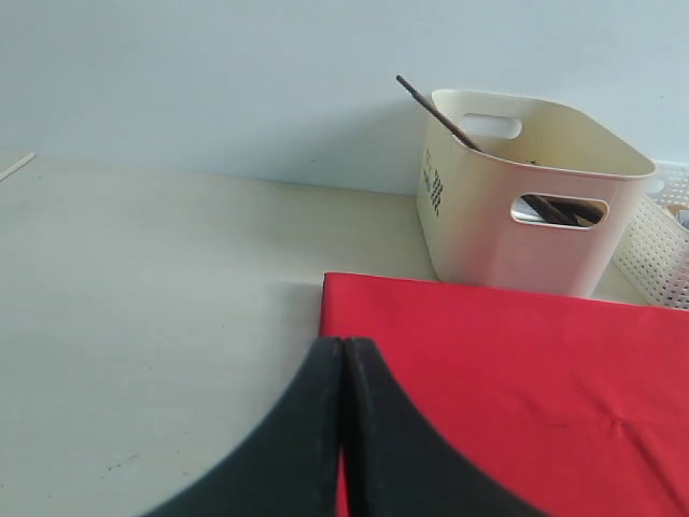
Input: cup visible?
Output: No
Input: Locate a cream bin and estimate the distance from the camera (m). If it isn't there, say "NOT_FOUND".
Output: (506, 206), 0.45 metres
